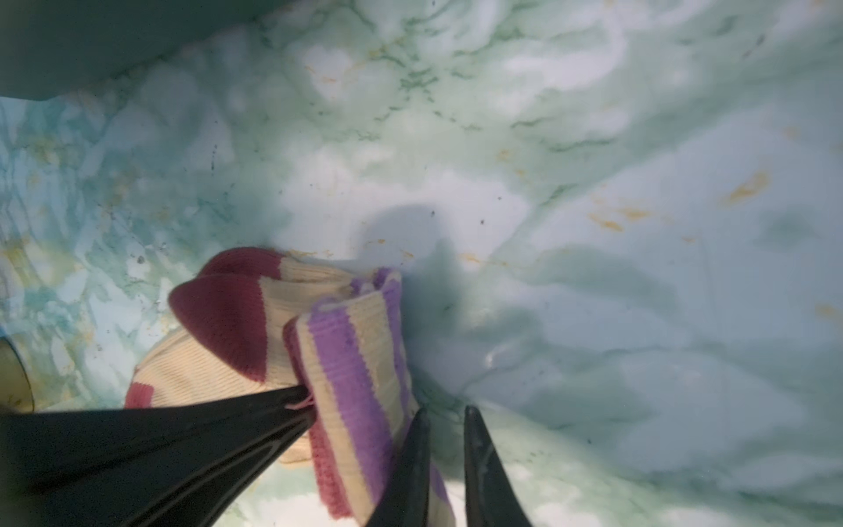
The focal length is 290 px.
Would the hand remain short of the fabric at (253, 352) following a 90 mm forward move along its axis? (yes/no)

No

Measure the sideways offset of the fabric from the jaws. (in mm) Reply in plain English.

About 87 mm left, I think.

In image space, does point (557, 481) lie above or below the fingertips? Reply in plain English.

Point (557, 481) appears below the fingertips in the shot.

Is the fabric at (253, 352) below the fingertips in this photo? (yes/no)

No.

